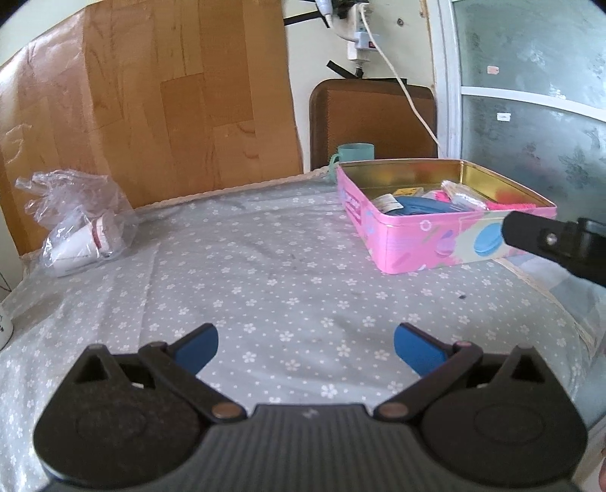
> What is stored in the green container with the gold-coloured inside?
The container with the gold-coloured inside is pink on the outside, not green, and it holds several small items, including something blue.
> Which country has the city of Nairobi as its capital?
Nairobi is the capital of Kenya.
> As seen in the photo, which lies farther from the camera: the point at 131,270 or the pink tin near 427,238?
the point at 131,270
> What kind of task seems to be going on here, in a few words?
Tidying items on a table
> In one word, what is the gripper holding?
Nothing
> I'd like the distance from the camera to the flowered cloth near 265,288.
Roughly 312 mm from the viewpoint.
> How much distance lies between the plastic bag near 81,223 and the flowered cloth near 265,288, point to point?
Approximately 392 mm.
